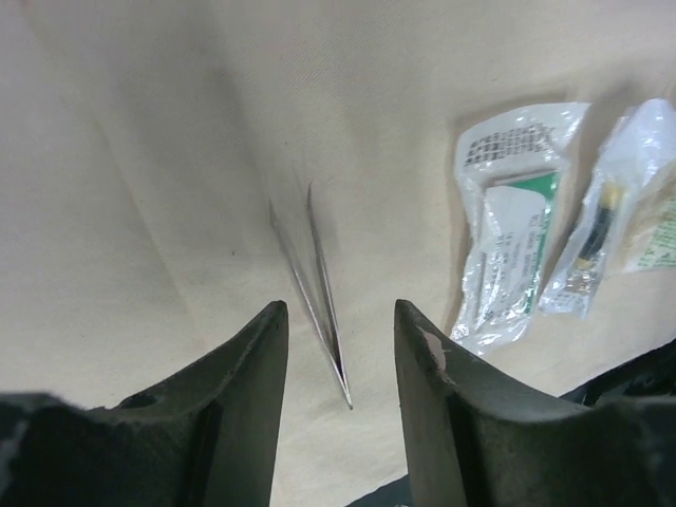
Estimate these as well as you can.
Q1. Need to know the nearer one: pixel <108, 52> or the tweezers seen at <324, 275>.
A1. Pixel <108, 52>

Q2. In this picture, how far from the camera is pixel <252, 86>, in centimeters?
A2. 13.2cm

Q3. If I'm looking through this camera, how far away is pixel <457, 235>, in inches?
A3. 7.5in

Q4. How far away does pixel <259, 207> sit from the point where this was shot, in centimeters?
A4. 15.2cm

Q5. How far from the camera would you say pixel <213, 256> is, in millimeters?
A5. 155mm

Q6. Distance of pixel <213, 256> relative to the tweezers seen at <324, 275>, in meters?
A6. 0.043m

